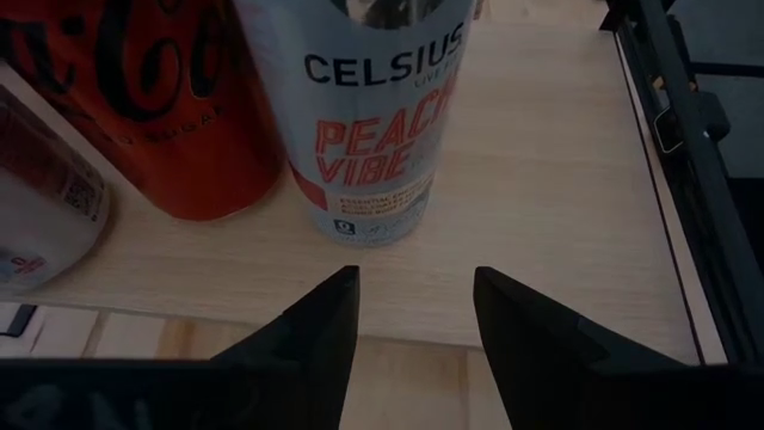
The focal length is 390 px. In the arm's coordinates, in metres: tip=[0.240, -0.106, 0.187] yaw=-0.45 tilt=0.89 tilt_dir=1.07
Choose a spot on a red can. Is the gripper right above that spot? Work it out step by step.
Red can: pixel (134, 63)
Going straight down, the gripper lands at: (403, 333)
Offset right in the image: about -0.076 m
Offset up in the image: about 0.043 m
Image right, in the arm's axes = (cos(yaw), sin(yaw)) = (cos(-0.45), sin(-0.45)) = (0.900, -0.435)
Image up, in the arm's axes = (-sin(yaw), cos(yaw)) = (0.435, 0.900)
Move = offset right * image right + offset up * image up = -0.076 * (0.900, -0.435) + 0.043 * (0.435, 0.900) = (-0.050, 0.072) m
Goal = tip + move = (0.240, -0.106) + (-0.050, 0.072) = (0.190, -0.034) m
Length of the move = sqrt((-0.050)^2 + 0.072^2) = 0.088 m
Lined up (within 0.02 m)? 0.088 >= 0.02, so no
